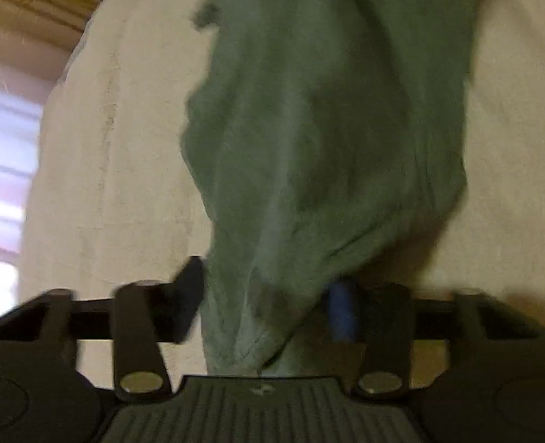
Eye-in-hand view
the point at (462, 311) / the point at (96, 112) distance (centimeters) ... 70
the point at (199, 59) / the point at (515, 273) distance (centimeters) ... 34
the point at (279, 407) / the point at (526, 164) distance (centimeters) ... 11
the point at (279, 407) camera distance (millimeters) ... 61
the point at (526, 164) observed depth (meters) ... 0.12
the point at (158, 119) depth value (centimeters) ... 41
